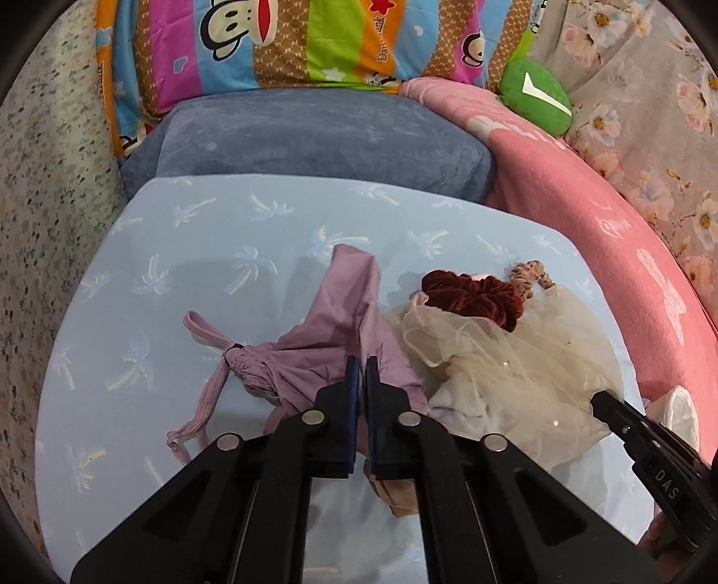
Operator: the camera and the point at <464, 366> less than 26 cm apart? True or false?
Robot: true
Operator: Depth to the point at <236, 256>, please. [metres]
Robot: 0.219 m
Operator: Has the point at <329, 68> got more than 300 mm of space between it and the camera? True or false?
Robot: true
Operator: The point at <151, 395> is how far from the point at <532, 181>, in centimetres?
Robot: 68.8 cm
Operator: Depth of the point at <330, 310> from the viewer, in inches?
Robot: 5.8 in
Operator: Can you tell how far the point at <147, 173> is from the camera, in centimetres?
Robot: 45.4 cm
